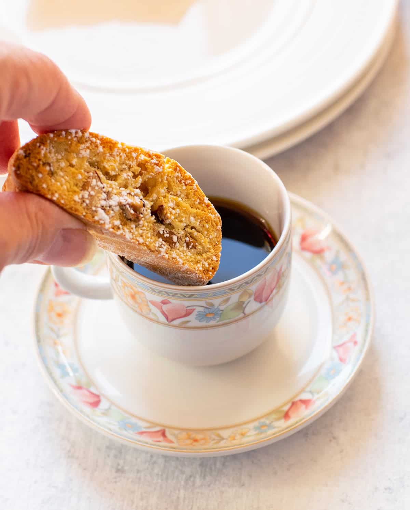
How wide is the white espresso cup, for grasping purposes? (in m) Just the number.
0.063
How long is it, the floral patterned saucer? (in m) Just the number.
0.120
